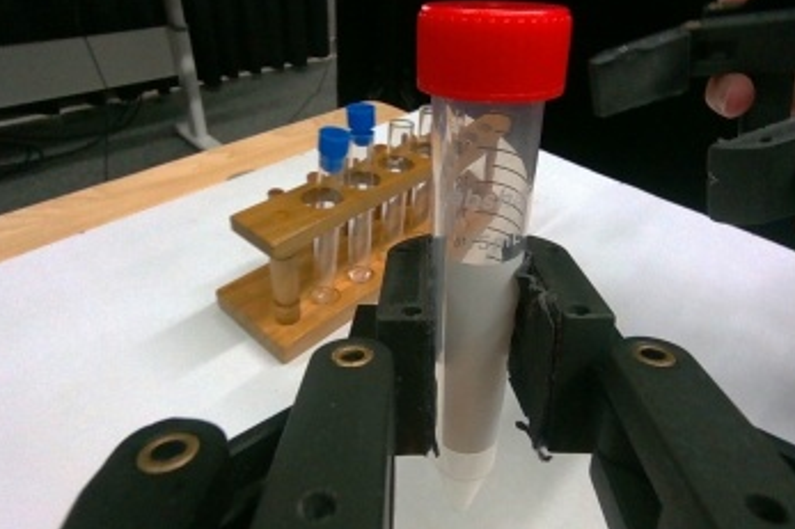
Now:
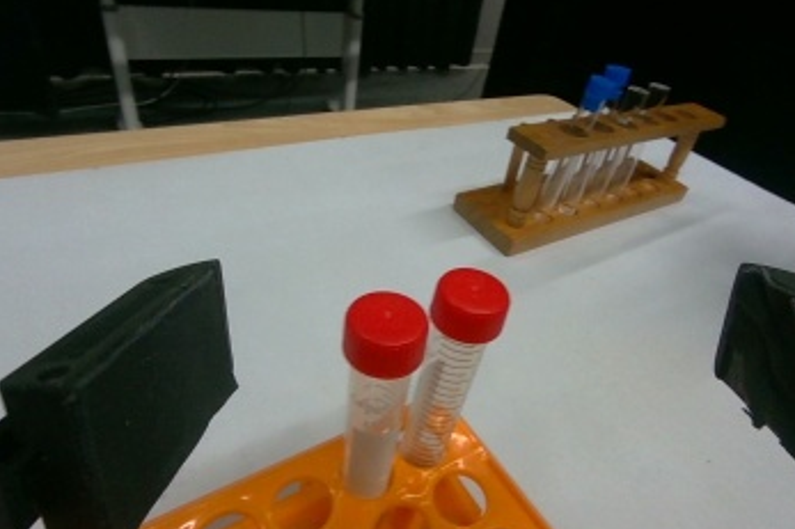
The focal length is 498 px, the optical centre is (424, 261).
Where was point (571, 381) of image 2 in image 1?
out of view
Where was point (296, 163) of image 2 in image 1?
[0, 293]
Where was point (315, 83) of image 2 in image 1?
[158, 107]
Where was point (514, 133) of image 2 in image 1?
[237, 225]
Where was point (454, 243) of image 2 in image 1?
[214, 364]
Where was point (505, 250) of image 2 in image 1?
[280, 357]
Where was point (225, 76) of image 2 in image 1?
[49, 118]
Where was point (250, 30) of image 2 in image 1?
[55, 65]
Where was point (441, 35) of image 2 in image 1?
[289, 29]
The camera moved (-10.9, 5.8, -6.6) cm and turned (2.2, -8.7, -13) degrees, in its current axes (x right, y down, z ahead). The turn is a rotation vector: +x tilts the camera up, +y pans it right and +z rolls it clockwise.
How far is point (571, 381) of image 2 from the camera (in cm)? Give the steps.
Match in image 1: out of view, so can't triangulate
Depth by eye ≈ 27.6 cm
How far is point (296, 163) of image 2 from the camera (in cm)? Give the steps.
Match in image 1: (0, 293)
Lens distortion: small
Corrected for the turn = (0, 293) rotated by (-2.2, 8.7, 13) degrees = (117, 230)
Disparity in x = 117 − 296 = -179 px
Pixels from centre = 117 − 424 = -307 px
Depth = (focal length × move right − pixels from centre × move ahead) / disparity = (498 × (-10.9) − (-307) × (-6.6)) / (-179) = (-5428.2 − 2026.2) / (-179) = -7454.4 / (-179) = 41.6 cm
